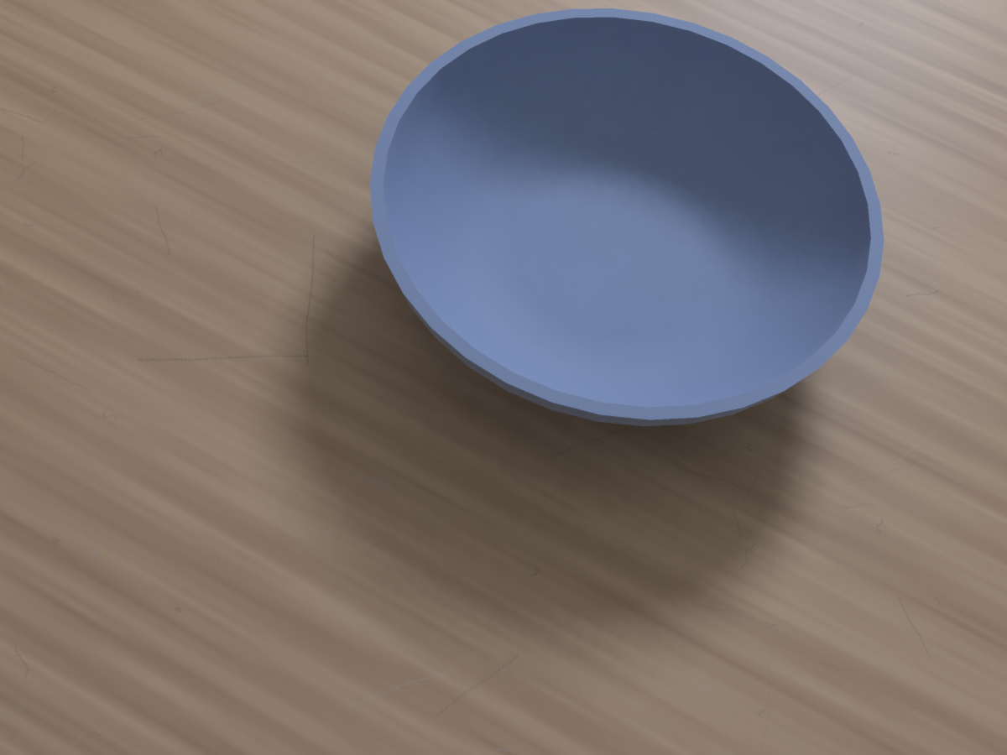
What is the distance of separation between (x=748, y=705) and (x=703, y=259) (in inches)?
4.33

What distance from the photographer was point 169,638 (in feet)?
0.950

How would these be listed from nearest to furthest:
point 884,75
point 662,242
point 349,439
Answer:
point 349,439
point 662,242
point 884,75

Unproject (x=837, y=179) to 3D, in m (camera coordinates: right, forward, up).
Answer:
(0.079, 0.340, 0.047)

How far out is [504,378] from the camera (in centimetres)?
29.5

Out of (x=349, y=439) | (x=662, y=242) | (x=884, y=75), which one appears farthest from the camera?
(x=884, y=75)

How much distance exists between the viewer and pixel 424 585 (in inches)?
11.84

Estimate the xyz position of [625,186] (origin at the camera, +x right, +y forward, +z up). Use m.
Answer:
(0.030, 0.357, 0.048)

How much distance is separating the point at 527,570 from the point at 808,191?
117 mm

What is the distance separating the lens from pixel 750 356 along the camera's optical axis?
32.8 cm

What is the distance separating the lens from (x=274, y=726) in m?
0.282

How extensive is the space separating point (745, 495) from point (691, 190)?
83 mm

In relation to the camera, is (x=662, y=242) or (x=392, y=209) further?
(x=662, y=242)

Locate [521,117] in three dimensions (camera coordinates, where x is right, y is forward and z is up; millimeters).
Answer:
(4, 357, 65)

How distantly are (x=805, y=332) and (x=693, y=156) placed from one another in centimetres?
6.2

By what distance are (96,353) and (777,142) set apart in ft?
0.558

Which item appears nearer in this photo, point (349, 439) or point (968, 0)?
point (349, 439)

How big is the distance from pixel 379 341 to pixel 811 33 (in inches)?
6.22

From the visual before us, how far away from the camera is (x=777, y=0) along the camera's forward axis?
1.322 ft

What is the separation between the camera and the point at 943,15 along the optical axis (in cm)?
40.6

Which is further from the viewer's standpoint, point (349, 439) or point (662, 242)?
point (662, 242)

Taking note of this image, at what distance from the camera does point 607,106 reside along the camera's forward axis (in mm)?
362

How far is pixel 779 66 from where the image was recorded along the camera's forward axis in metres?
0.349
